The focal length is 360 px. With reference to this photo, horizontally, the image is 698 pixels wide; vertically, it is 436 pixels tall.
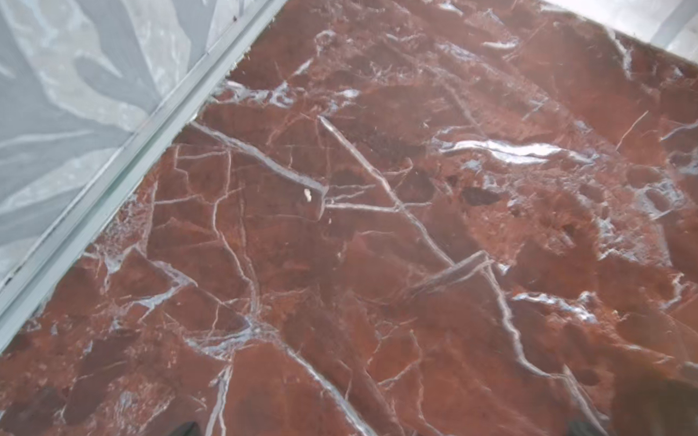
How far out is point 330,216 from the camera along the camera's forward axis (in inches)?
9.41

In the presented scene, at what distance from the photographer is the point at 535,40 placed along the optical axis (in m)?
0.326

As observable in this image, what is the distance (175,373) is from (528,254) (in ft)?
0.726

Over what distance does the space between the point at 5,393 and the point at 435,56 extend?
0.341 meters

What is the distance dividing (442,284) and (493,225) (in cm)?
5.7

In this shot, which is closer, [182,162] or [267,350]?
[267,350]

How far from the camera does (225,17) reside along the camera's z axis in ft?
1.221

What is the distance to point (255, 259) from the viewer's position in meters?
0.224

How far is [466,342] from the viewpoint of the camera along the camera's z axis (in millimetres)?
207

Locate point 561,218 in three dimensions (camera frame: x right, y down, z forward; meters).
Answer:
(0.154, 0.000, 0.247)

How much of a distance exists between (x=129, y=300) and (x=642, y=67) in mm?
447

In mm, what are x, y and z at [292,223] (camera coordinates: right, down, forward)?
(-34, 4, 236)

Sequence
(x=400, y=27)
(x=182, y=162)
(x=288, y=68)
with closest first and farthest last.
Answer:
(x=182, y=162)
(x=288, y=68)
(x=400, y=27)

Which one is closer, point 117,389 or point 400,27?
point 117,389

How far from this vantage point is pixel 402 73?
0.298 metres

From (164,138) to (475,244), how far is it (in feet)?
0.721

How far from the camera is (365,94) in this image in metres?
0.286

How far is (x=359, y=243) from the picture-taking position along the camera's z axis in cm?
23.1

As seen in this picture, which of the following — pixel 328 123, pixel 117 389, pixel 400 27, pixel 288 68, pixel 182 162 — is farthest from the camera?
pixel 400 27

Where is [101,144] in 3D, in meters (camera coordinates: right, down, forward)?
(-0.183, -0.051, 0.292)

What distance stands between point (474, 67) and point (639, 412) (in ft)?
0.857

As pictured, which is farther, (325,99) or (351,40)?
(351,40)

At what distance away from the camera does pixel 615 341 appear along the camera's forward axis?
210 mm
